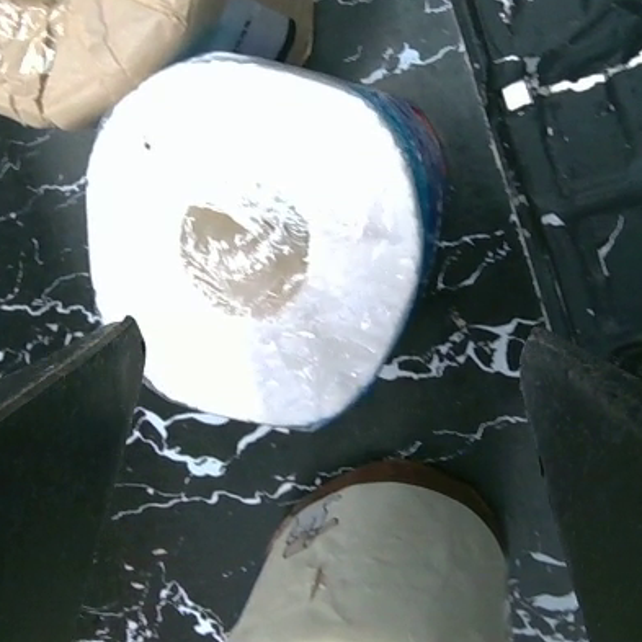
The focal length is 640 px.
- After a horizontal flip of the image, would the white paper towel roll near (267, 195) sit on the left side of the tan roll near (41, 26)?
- yes
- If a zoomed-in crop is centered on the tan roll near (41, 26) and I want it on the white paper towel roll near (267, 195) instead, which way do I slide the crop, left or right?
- right
